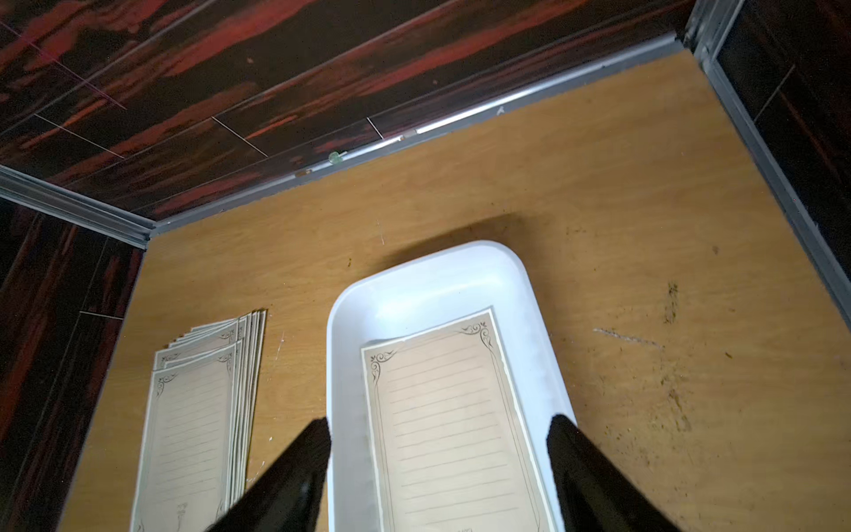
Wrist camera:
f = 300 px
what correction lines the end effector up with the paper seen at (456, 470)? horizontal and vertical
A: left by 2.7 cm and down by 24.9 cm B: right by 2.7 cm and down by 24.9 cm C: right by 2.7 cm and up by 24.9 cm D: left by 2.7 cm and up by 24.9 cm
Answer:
B
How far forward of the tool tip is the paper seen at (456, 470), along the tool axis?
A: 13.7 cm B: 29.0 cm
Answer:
A
